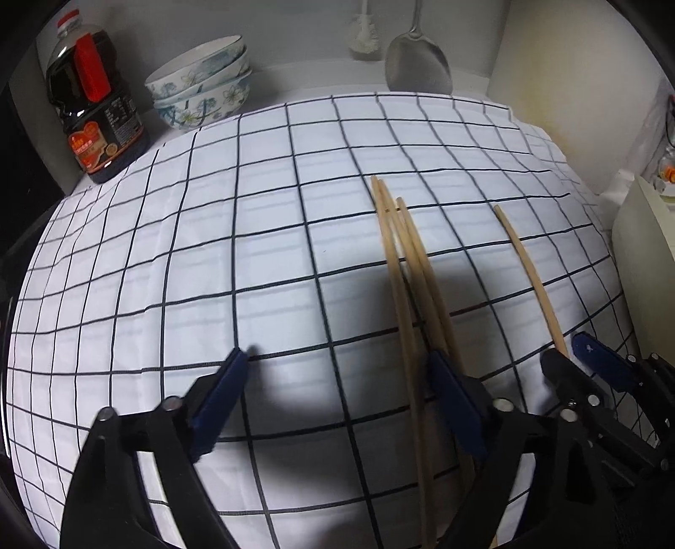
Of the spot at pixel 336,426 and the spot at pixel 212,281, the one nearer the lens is the spot at pixel 336,426.
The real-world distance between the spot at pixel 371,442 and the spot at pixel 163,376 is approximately 11.2 centimetres.
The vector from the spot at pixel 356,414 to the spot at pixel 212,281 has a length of 10.6 centimetres.
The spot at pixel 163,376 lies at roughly 11.0 centimetres from the camera.
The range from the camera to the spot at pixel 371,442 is 10.0 centimetres.
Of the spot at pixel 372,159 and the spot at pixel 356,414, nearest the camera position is the spot at pixel 356,414.
